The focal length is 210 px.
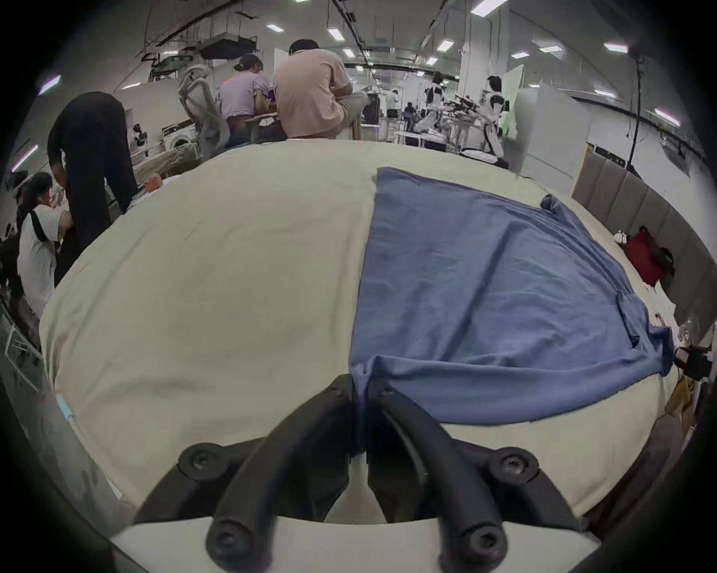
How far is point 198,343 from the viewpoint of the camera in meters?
0.129

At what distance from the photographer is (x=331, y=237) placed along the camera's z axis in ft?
0.753

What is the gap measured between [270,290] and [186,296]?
0.090m

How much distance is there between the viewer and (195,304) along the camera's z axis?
0.507 feet

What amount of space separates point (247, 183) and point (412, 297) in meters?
0.417

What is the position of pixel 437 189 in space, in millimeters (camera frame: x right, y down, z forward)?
(146, -182, 352)

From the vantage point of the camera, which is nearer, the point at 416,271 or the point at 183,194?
the point at 416,271

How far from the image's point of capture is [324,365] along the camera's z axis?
12.9cm

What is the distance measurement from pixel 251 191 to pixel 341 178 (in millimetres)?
175

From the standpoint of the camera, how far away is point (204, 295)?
0.163m

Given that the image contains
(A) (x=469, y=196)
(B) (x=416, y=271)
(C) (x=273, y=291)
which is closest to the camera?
(C) (x=273, y=291)

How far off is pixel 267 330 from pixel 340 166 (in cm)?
43.5

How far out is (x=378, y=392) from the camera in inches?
3.47

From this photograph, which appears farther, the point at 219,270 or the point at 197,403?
the point at 219,270

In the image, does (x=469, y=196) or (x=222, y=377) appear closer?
(x=222, y=377)

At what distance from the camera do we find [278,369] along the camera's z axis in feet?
0.406

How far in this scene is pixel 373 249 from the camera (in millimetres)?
216

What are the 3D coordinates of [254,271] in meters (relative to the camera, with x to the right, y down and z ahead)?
(-0.100, -0.015, 0.189)

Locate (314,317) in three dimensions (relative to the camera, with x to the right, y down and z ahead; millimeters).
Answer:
(-33, 23, 155)

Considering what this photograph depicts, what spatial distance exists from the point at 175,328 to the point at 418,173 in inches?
20.48

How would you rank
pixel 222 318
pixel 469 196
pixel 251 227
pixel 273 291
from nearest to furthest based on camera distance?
pixel 222 318
pixel 273 291
pixel 251 227
pixel 469 196

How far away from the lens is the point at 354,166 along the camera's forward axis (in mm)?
445

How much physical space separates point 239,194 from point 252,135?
50.22 inches
